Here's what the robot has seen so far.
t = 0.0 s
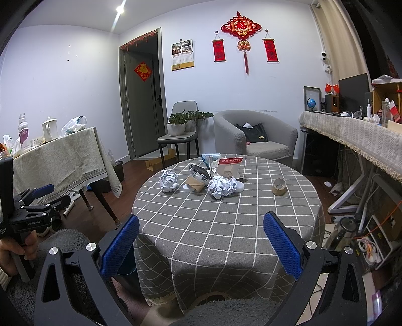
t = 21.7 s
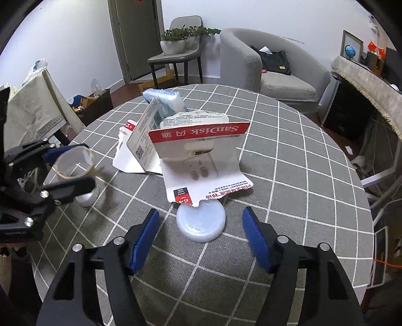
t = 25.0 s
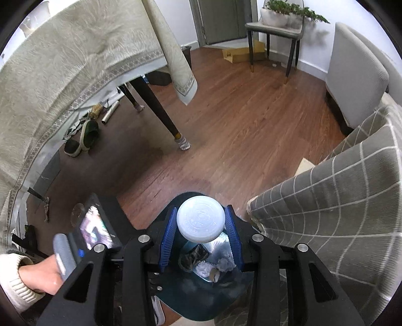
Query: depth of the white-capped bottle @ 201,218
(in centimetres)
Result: 11.2 centimeters
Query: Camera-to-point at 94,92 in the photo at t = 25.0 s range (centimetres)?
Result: 26.0 centimeters
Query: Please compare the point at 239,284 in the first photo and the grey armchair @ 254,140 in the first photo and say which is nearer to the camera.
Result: The point at 239,284 in the first photo
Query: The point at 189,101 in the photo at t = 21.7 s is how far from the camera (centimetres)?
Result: 24.8 centimeters
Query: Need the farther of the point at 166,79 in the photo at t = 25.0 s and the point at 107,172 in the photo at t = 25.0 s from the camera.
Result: The point at 166,79 in the photo at t = 25.0 s
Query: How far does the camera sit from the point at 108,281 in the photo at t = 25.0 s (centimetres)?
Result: 5.0 centimeters
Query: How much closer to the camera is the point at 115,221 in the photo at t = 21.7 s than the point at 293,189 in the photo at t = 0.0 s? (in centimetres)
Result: 21.8 centimeters
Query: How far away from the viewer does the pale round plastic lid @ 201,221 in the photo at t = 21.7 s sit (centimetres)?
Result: 11.2 centimeters
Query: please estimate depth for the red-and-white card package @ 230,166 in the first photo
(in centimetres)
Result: 42.4 centimeters
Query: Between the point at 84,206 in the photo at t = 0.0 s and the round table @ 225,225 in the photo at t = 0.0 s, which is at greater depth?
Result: The point at 84,206 in the photo at t = 0.0 s
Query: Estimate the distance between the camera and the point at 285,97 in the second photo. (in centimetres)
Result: 73.9 centimeters
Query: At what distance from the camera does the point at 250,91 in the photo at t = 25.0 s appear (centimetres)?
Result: 90.5 centimeters
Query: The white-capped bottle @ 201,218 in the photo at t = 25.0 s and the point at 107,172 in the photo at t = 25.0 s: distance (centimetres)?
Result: 82.4 centimeters
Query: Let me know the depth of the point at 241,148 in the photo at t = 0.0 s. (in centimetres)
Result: 108.6 centimeters
